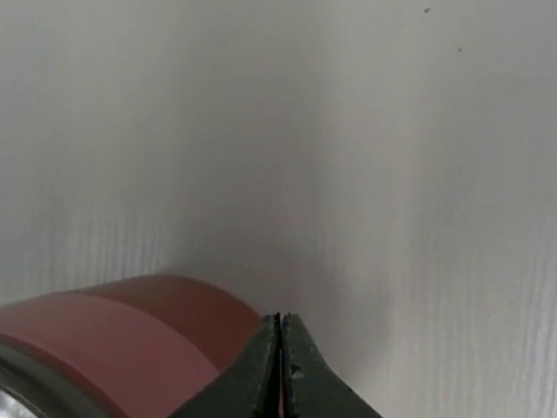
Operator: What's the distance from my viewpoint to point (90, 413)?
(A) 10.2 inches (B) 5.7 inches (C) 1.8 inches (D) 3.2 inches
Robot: B
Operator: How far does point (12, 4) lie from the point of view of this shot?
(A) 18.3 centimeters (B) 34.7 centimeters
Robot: B
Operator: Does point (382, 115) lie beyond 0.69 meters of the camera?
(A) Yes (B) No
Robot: B
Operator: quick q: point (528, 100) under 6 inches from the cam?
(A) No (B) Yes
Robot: A
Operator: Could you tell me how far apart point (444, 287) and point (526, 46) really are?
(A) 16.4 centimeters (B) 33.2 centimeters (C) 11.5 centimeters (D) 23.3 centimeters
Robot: C
